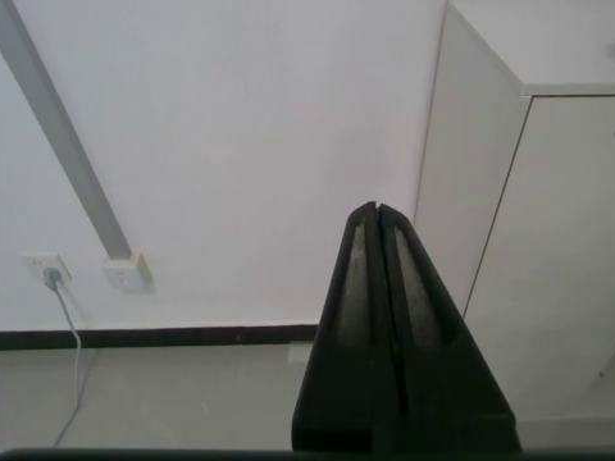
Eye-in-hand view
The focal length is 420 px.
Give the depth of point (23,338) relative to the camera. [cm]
roughly 93.9 centimeters
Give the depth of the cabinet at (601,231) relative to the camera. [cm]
roughly 35.5 centimeters
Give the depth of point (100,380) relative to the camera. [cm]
roughly 89.4 centimeters
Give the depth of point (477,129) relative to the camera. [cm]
roughly 37.0 centimeters
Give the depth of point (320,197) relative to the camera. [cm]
roughly 66.2 centimeters
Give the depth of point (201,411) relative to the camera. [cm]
roughly 83.1 centimeters
